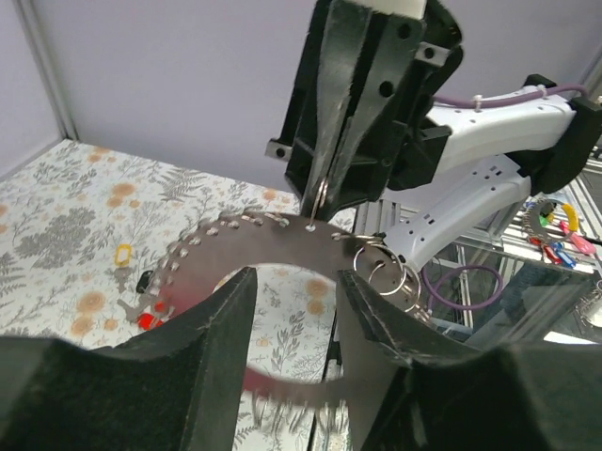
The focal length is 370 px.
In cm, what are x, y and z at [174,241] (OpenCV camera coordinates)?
(-23.6, 1.9, 66.9)

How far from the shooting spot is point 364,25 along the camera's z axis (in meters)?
0.186

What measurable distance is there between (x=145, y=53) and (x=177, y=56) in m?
0.070

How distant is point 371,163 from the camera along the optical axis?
212 millimetres

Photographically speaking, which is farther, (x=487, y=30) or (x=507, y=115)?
(x=487, y=30)

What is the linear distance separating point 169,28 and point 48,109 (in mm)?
377

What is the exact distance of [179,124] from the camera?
0.822 meters

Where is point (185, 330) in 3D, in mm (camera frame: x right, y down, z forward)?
(-27, 23, 83)

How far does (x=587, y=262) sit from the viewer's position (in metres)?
0.771

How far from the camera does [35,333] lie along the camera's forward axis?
51.2cm

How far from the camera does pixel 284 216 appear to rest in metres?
0.154

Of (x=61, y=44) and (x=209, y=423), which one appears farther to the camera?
(x=61, y=44)

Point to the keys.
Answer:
(146, 319)

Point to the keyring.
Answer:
(384, 271)

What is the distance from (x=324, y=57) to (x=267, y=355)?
44.3 cm

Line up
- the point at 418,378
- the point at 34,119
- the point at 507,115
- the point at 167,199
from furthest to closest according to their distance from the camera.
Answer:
the point at 34,119
the point at 167,199
the point at 507,115
the point at 418,378

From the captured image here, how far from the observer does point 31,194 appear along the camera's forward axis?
2.335 feet

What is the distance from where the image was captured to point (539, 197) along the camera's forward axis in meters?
0.889

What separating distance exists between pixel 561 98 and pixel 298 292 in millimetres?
444
